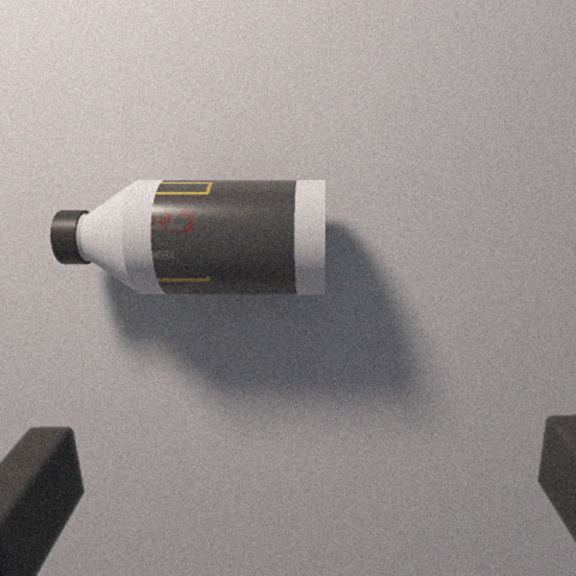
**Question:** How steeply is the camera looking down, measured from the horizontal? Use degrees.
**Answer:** 85 deg

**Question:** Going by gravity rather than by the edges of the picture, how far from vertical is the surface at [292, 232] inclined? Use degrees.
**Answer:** 87 deg

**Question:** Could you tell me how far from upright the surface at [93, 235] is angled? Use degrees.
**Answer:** 57 deg

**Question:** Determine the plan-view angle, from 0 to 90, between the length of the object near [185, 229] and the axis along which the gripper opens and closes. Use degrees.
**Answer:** 1 deg

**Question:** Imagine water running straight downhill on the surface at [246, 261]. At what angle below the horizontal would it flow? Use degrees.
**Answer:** 23 deg

